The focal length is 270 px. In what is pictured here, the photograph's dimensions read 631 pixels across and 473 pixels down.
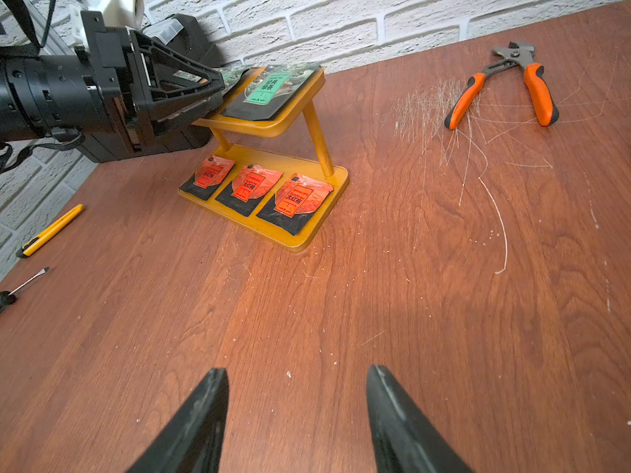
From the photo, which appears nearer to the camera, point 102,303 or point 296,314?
point 296,314

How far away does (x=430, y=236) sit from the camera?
30.1cm

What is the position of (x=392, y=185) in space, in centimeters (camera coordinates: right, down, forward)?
(9.9, -6.3, 35.2)

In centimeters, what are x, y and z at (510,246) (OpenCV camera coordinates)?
(19.0, 0.9, 27.5)

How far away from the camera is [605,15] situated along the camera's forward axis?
1.410 feet

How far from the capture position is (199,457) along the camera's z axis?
67mm

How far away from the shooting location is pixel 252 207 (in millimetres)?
383

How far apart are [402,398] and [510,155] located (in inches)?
13.78

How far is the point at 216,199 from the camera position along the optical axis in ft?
1.35

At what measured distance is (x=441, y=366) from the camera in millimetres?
233

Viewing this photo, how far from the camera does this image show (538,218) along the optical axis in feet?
0.93

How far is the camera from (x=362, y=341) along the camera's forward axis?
0.850 feet

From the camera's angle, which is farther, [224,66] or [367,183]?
[224,66]

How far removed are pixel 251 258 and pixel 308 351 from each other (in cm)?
13.8

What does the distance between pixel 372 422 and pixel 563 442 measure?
0.19m

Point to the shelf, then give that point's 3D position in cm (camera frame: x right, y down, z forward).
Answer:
(302,243), at (-1.8, 0.8, 32.7)

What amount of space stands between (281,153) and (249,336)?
0.28 metres

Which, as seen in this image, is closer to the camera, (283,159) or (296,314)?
(296,314)
